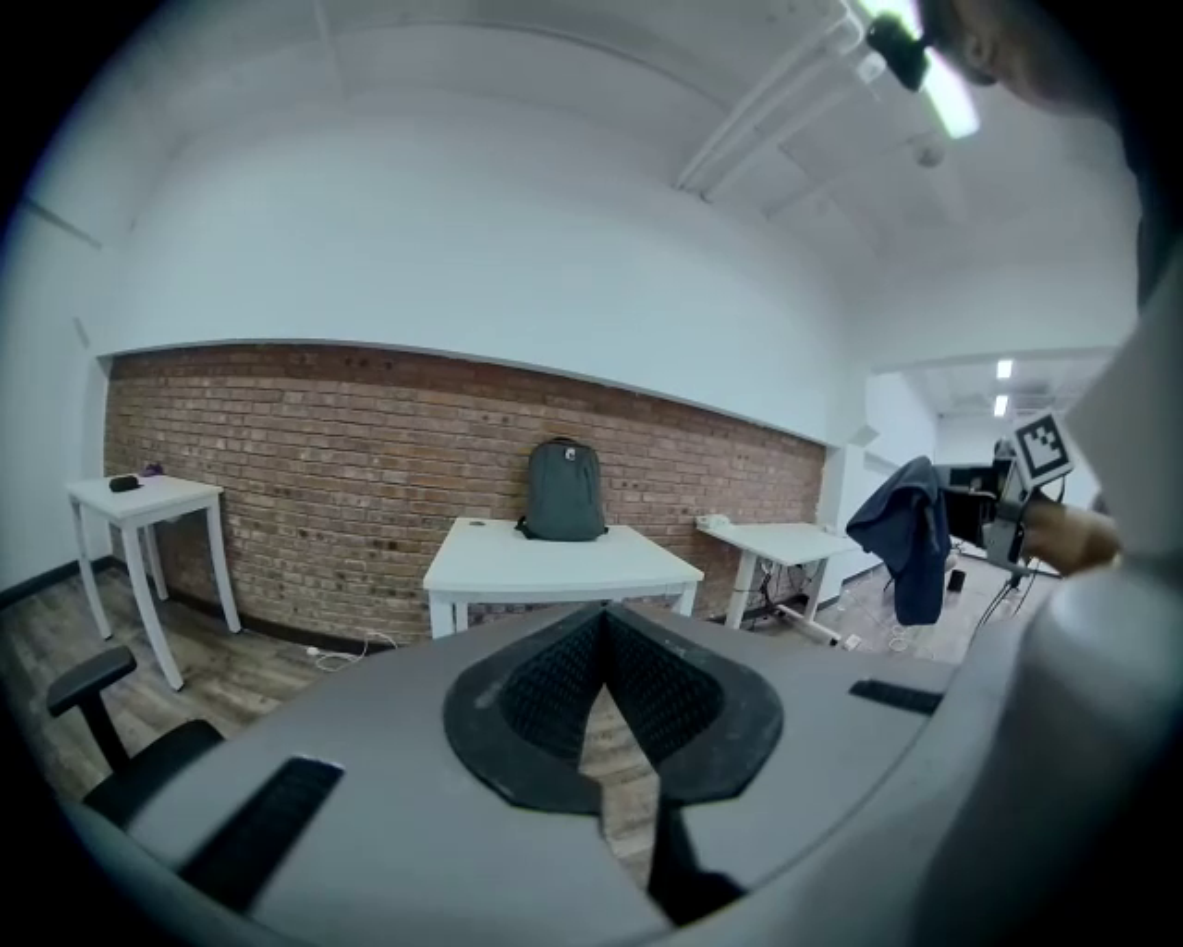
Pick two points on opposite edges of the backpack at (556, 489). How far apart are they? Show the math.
Physical size ≈ 27.4 cm
Endpoints: (527, 489), (599, 489)
Size in pixels = 599 − 527 = 72 px
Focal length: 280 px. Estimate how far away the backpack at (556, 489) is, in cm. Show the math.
Depth = focal length × physical size ÷ size in pixels = 280 × 27.4 ÷ 72 = 106.6 cm
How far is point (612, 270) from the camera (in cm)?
108.8
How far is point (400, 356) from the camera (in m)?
0.988
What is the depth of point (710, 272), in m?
1.256
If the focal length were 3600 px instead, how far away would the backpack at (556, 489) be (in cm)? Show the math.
Depth = focal length × physical size ÷ size in pixels = 3600 × 27.4 ÷ 72 = 1370.0 cm
